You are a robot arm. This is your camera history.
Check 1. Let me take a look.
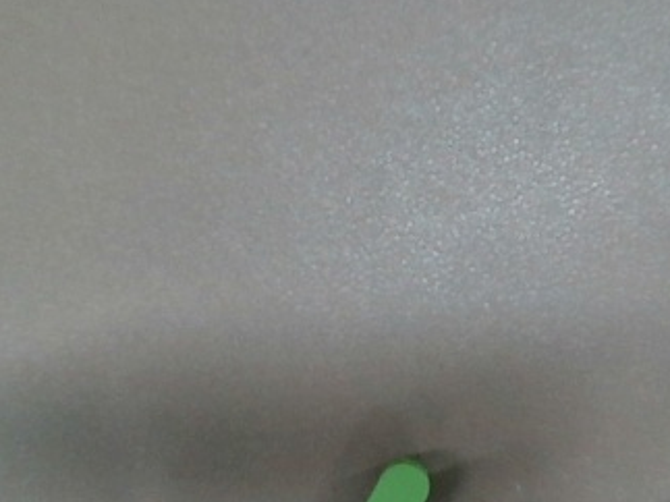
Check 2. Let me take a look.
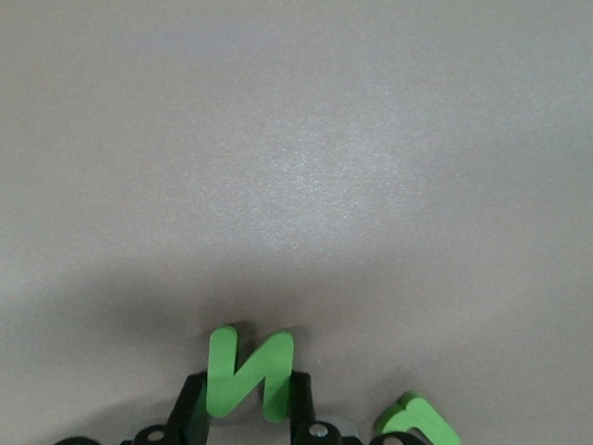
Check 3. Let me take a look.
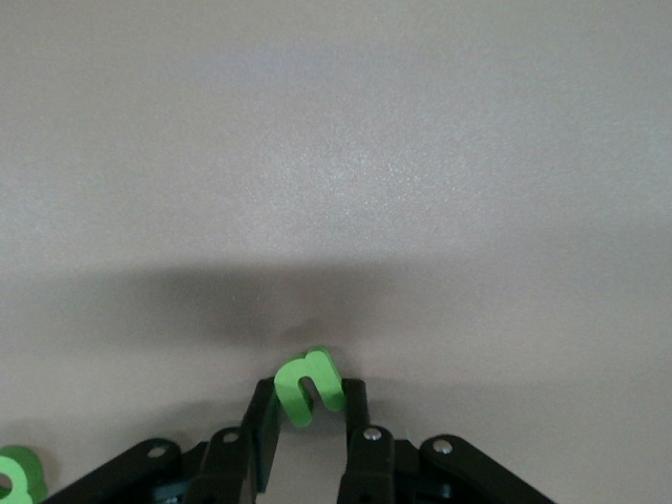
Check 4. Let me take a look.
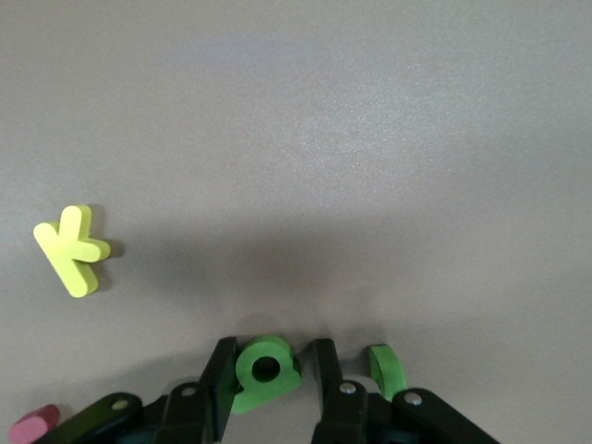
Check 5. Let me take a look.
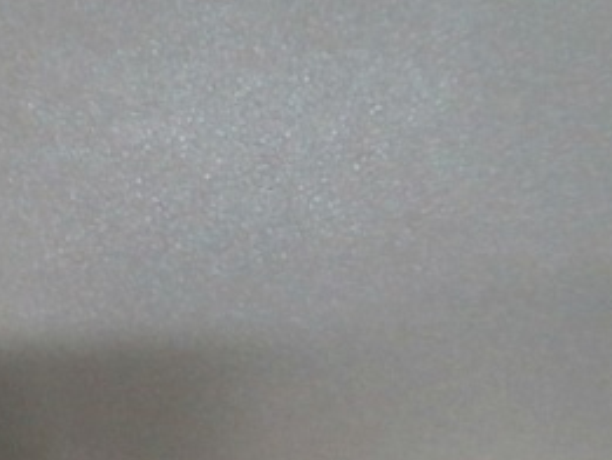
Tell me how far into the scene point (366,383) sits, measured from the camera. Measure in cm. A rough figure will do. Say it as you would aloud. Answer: sixteen centimetres
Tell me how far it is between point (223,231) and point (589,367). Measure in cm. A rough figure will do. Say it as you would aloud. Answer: seven centimetres
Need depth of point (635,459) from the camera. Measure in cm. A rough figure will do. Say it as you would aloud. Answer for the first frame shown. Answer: fourteen centimetres
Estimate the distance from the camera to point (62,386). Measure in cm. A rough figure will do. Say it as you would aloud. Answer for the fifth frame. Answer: fourteen centimetres
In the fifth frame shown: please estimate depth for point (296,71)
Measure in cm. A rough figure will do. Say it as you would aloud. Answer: sixteen centimetres
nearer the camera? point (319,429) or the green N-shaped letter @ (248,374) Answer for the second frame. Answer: point (319,429)
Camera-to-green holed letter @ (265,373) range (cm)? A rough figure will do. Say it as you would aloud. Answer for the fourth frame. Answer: fifteen centimetres
